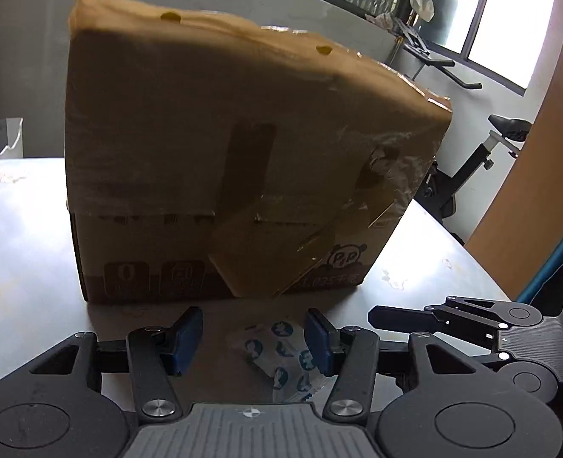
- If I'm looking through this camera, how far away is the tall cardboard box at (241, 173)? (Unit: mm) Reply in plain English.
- Maybe 198 mm.
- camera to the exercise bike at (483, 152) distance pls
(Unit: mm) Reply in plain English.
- The camera is 1219 mm from the exercise bike at (483, 152).
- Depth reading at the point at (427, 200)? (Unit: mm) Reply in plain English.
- Roughly 1507 mm from the viewpoint.
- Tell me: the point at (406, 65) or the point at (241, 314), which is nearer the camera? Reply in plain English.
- It's the point at (241, 314).
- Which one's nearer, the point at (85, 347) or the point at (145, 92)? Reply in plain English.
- The point at (85, 347) is nearer.
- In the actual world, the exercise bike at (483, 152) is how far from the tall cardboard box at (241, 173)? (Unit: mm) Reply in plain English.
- Somewhere around 1438 mm.
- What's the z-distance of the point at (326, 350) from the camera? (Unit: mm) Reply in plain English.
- That's 102 mm.
